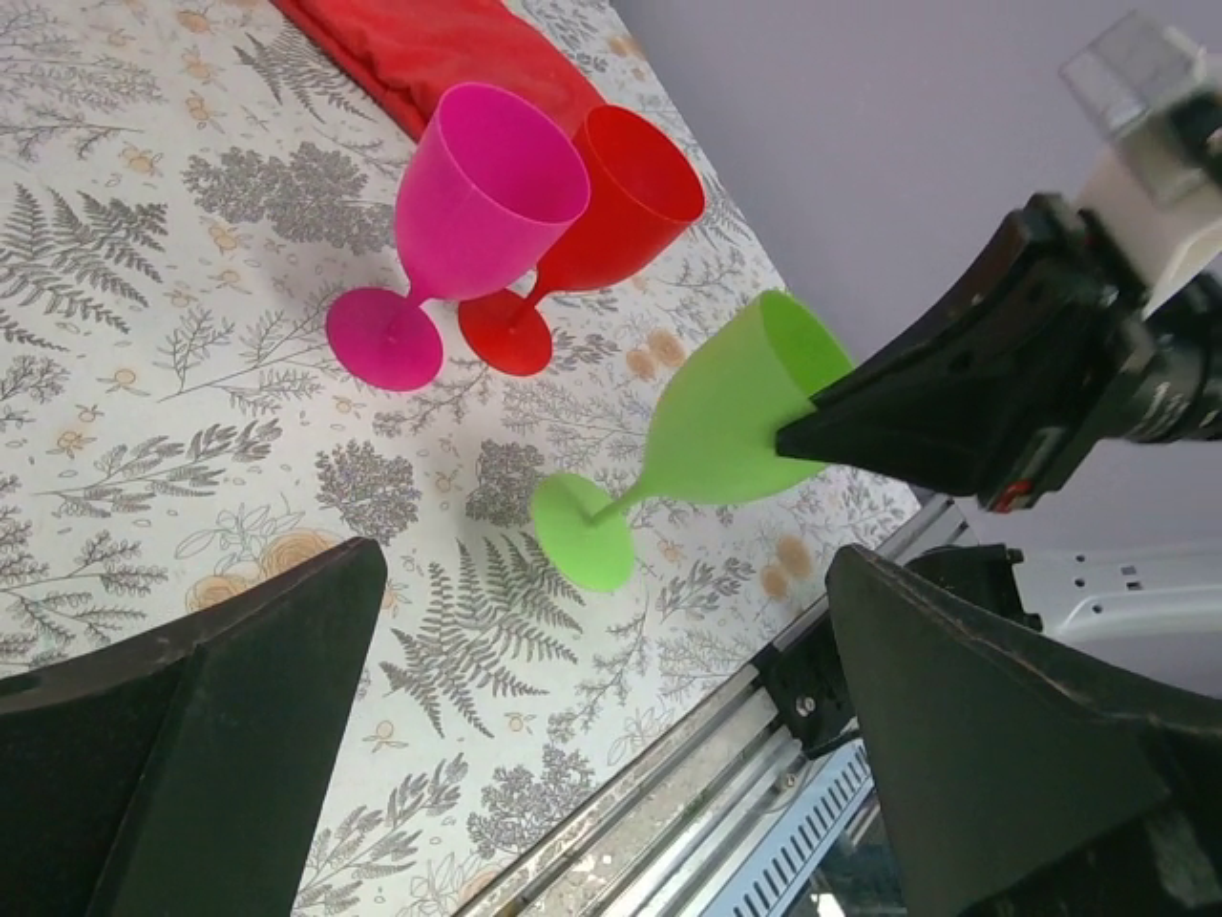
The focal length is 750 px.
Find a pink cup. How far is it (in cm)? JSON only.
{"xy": [531, 180], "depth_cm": 39.3}
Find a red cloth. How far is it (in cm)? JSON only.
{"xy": [405, 48], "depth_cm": 54.2}
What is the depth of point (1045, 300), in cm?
23.6
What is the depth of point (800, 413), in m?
0.302
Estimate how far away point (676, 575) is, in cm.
52.7
